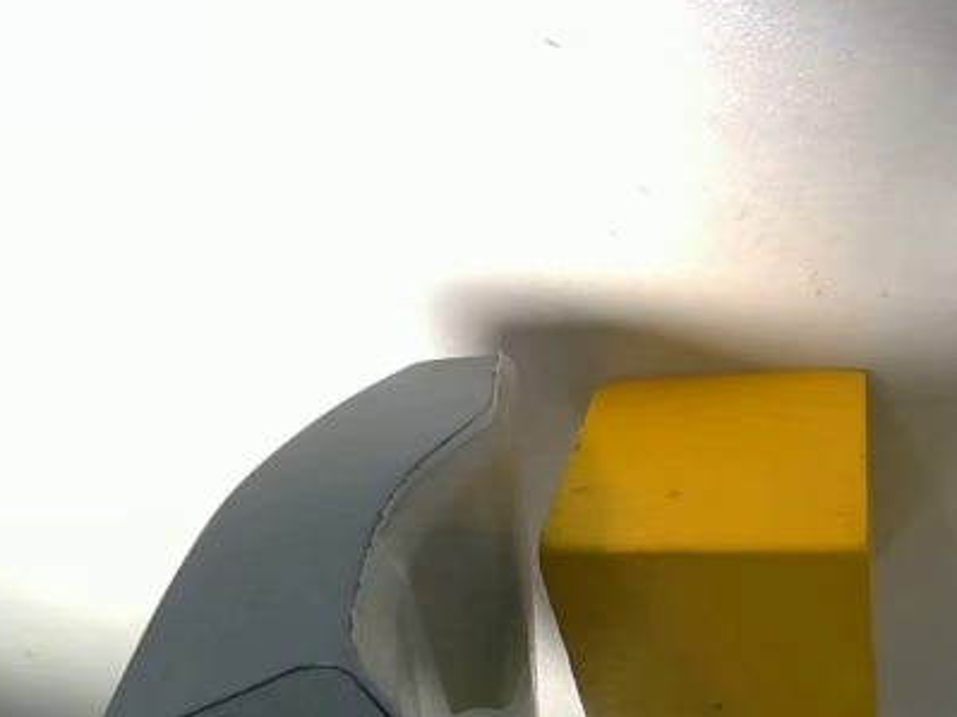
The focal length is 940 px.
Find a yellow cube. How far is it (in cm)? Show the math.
Pixel: (706, 535)
Edge pixels: (543, 567), (869, 557)
Apparent size = √((869 − 543)² + (567 − 557)²) = 326 px
True size ≈ 3.8 cm
Depth = focal length × true size / apparent size = 940 × 3.8 / 326 = 11.0 cm
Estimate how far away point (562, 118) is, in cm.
12.6
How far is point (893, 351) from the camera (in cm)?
13.2
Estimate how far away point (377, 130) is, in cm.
13.5
